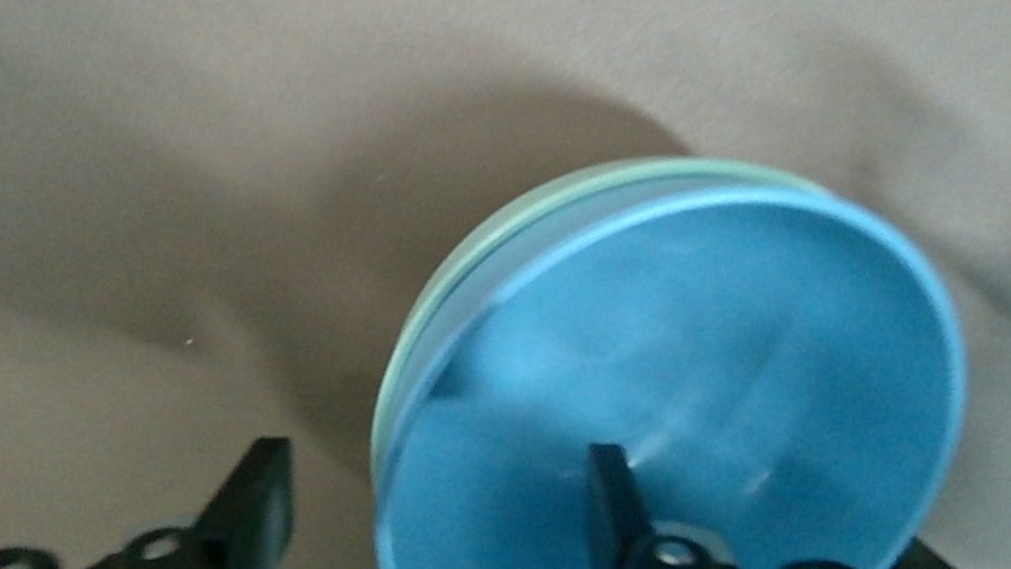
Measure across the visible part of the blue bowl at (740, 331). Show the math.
True span: about 12.6 cm
Opposite edges: (376, 487), (955, 317)
Span in pixels = sqrt((955 - 376)^2 + (487 - 317)^2) = 603 px
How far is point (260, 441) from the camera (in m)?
0.157
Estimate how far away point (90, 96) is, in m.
0.182
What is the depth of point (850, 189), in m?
0.219
